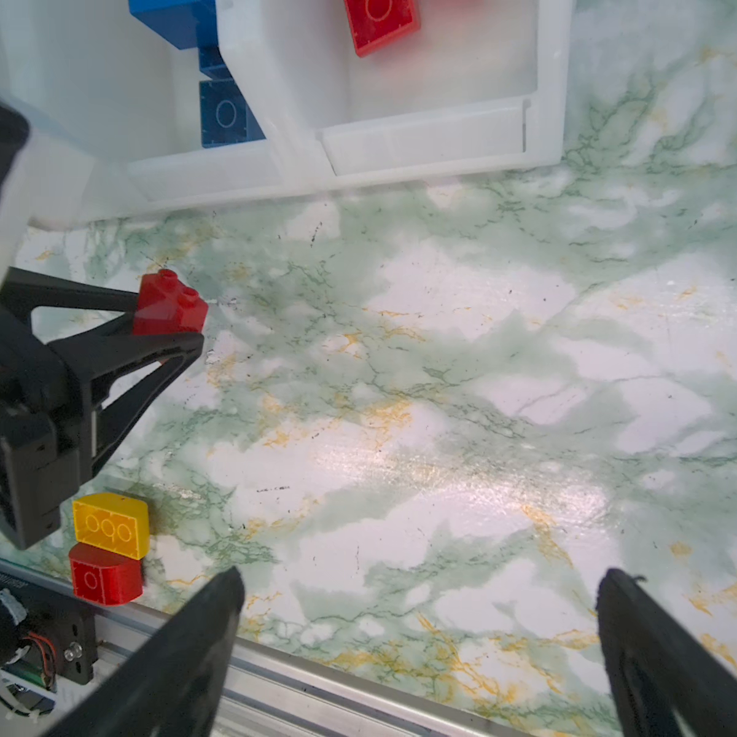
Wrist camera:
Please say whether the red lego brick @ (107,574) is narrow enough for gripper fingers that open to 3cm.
No.
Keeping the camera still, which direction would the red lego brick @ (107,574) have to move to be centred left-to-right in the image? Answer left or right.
Right.
